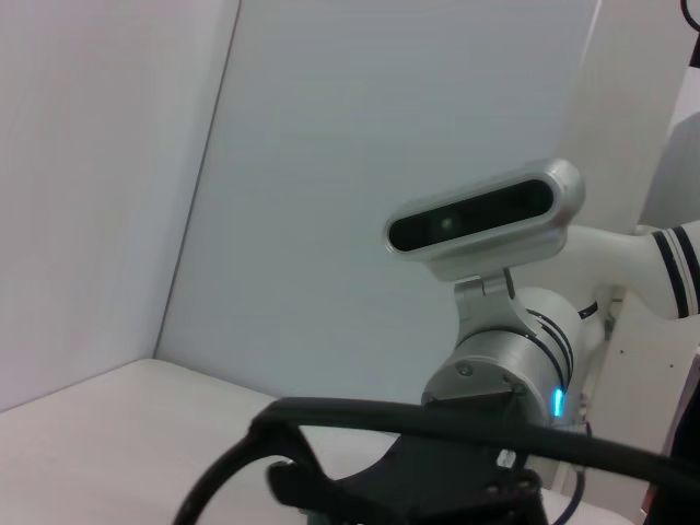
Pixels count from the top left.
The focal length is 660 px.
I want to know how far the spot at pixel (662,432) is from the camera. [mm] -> About 1687 mm
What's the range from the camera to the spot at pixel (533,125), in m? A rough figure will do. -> About 0.70 m
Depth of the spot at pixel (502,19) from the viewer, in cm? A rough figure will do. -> About 70 cm
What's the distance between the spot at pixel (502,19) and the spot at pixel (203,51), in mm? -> About 317 mm
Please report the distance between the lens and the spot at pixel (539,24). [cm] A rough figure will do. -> About 69 cm
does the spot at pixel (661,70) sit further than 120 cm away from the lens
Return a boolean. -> True
